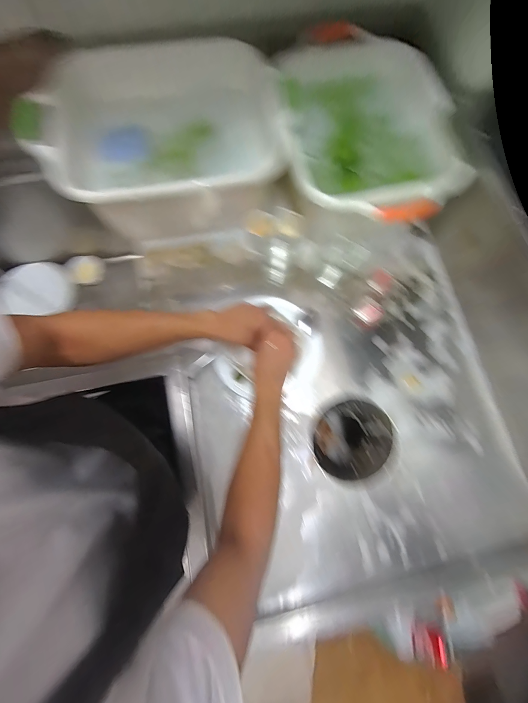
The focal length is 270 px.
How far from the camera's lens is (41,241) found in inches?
35.34

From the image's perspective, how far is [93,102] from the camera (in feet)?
1.943

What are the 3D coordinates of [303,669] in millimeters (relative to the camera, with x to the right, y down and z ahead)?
(157, 1280, 1077)

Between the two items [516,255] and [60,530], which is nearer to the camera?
[60,530]

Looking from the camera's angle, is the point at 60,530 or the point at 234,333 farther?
the point at 234,333

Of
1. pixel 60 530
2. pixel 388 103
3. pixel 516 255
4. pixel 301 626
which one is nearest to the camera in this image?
pixel 60 530

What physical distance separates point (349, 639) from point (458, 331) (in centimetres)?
173.2

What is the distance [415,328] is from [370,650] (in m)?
1.704

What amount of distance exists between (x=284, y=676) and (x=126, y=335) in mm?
1551

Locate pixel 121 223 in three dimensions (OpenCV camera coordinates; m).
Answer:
(-0.303, -0.273, 0.571)

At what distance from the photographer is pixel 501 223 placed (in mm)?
523

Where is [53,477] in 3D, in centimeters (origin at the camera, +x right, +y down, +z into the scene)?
(-18.1, 10.9, 23.1)

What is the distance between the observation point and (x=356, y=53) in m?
0.612

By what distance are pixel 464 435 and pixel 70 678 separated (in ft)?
2.176

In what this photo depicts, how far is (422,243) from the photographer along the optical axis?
25.06 inches

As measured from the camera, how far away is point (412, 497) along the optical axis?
1.805 ft

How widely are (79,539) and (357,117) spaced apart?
0.880 metres

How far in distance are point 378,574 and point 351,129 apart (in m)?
0.918

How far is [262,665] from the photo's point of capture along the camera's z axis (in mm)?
1148

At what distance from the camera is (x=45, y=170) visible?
1.554 ft

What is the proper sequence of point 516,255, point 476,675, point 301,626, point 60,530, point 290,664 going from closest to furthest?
point 60,530 → point 301,626 → point 516,255 → point 290,664 → point 476,675

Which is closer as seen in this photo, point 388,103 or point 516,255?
point 516,255

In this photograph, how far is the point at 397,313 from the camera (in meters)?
0.607
